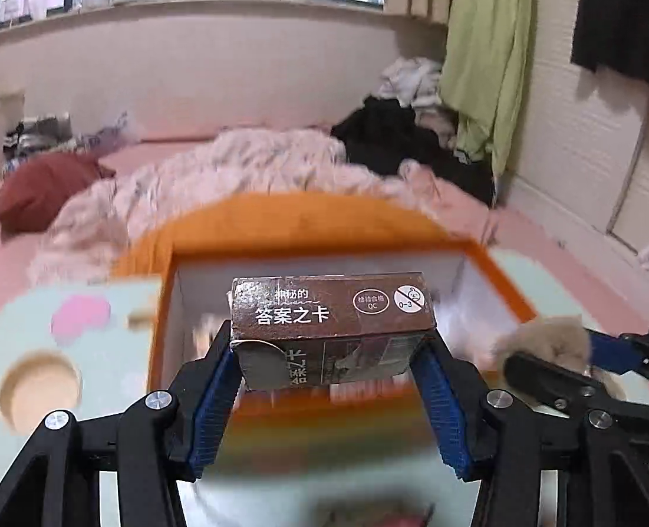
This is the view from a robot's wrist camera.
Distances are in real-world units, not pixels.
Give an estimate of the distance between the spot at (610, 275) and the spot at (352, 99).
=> 46.0 in
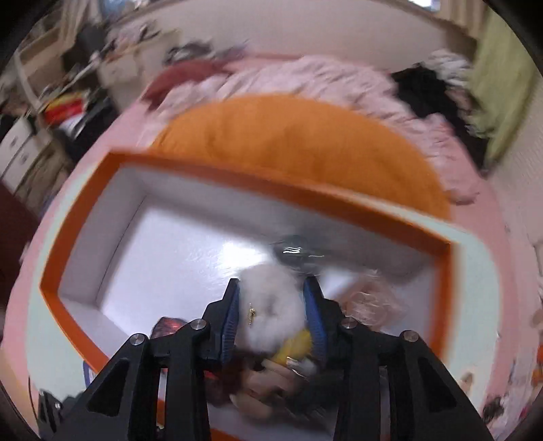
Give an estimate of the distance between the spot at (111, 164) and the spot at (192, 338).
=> 5.6 in
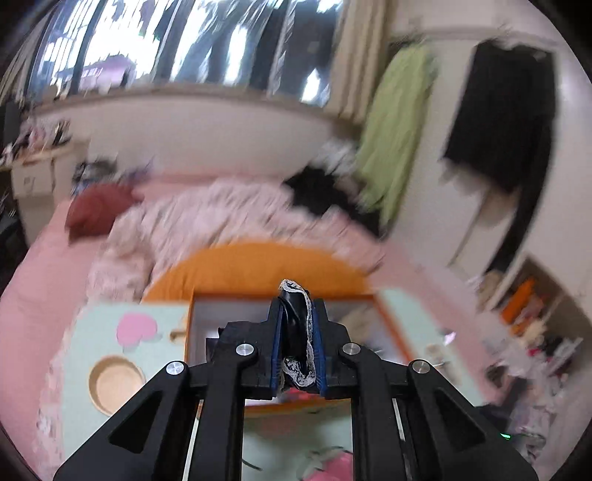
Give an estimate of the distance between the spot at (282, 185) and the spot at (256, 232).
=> 27.9 in
